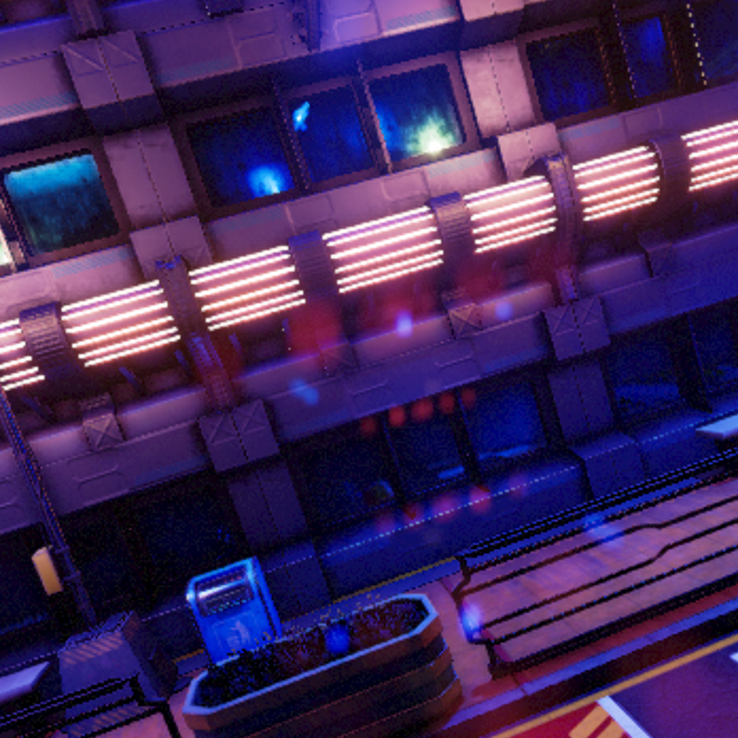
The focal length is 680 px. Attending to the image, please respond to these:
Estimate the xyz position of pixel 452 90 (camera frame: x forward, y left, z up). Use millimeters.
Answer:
(10301, -1265, 3950)

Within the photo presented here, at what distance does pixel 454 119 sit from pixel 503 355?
357 cm

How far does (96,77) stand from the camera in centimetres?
909

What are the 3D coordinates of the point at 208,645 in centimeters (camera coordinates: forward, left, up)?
(784, 186, -328)

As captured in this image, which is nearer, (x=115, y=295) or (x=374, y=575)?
(x=115, y=295)

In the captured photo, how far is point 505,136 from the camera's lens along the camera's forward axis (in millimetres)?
9649

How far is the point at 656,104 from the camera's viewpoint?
10055 mm

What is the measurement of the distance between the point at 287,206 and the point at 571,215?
3743mm

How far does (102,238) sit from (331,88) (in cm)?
374

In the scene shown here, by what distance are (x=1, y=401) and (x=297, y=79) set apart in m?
5.63

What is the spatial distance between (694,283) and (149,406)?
8.04m

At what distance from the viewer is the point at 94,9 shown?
29.4 ft

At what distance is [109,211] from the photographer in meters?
9.89

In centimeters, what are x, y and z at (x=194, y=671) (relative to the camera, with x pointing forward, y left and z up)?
(846, 220, -387)

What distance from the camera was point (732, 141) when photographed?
30.4 ft

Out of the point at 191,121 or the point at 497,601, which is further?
the point at 191,121

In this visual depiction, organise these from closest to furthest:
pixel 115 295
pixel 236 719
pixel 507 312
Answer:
pixel 236 719 → pixel 115 295 → pixel 507 312

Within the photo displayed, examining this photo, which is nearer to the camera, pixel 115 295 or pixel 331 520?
pixel 115 295

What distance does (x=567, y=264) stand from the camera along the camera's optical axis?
377 inches

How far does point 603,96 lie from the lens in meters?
10.7

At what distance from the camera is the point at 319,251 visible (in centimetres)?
853

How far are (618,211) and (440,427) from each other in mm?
3959

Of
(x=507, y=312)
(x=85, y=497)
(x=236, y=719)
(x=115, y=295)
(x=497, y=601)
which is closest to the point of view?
(x=236, y=719)
